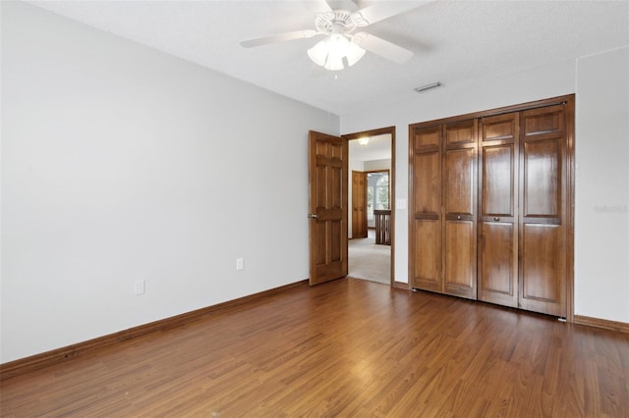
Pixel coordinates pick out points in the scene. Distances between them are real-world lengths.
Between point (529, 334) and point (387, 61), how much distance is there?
282cm

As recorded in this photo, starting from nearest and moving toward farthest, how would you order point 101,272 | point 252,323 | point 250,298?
1. point 101,272
2. point 252,323
3. point 250,298

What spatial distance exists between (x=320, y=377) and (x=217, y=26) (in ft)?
8.92

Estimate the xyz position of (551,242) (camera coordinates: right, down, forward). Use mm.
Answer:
(2403, 343, 3010)

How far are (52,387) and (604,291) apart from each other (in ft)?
14.6

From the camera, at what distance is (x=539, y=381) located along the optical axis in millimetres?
1901

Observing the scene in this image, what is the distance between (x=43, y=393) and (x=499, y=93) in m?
4.67

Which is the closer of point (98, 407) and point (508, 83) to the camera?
point (98, 407)

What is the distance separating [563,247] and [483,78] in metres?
1.98

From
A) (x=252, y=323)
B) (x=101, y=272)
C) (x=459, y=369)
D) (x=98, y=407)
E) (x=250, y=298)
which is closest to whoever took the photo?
(x=98, y=407)

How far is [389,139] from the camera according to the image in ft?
22.2

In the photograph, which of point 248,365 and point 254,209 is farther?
point 254,209

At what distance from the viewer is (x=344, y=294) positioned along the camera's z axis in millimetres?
3773

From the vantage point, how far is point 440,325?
282cm

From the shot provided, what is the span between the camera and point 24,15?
6.77ft

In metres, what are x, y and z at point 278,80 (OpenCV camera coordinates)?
(-0.41, -1.48, 3.43)

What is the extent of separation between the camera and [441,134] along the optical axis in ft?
12.1

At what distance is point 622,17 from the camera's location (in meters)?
2.21

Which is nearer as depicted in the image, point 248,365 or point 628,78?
point 248,365

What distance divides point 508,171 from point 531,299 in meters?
1.38

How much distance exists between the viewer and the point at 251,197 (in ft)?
11.6

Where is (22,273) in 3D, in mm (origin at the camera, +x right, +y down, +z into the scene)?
(-2035, 448, 2068)

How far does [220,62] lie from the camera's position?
298 cm
